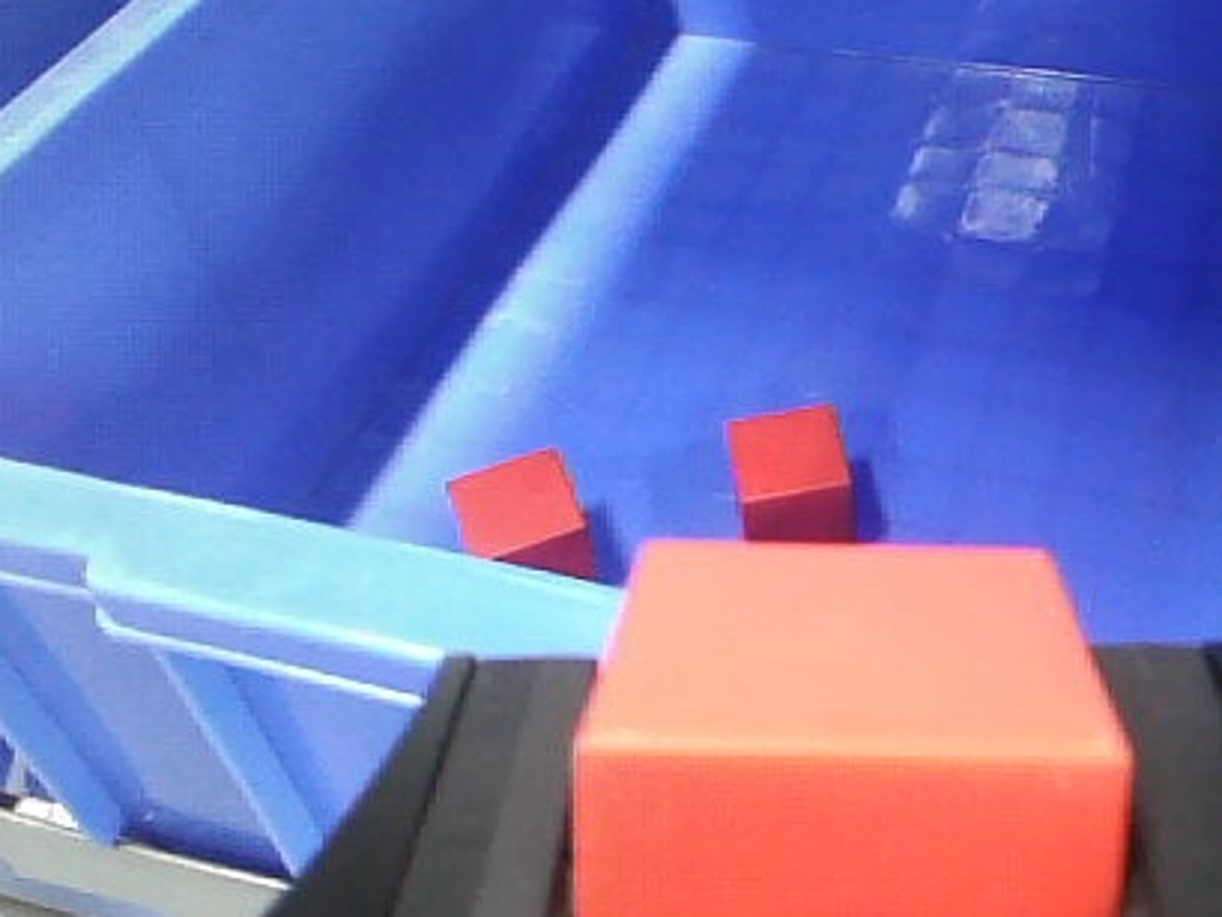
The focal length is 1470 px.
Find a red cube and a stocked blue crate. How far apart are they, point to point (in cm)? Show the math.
Red cube: at (853, 846), depth ≈ 8.6 cm
Stocked blue crate: at (180, 530), depth ≈ 26.9 cm
Offset in the image plane ≈ 11.9 cm
Depth offset = 26.9 − 8.6 = 18.3 cm
Straight-line distance = √(offset in the image plane² + depth offset²) = √(11.9² + 18.3²) = 21.8 cm
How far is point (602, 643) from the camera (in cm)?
24.5
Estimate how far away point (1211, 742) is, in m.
0.096
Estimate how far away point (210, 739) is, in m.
0.307
